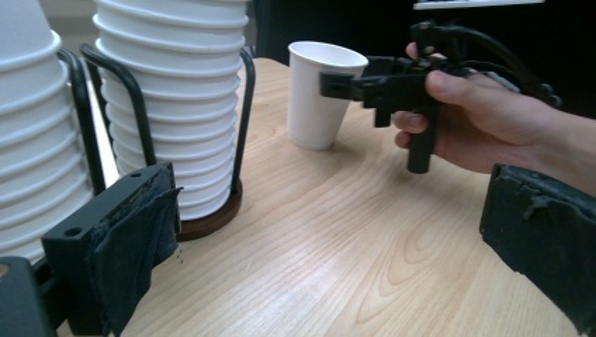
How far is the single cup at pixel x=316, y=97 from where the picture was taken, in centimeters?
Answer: 32.9
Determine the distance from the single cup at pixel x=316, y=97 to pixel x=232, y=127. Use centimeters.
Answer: 13.4
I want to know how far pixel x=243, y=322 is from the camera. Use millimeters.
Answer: 190
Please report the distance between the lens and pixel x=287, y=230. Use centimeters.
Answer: 25.8
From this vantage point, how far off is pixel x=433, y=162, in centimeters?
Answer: 40.0
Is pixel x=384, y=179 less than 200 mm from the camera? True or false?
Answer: False.
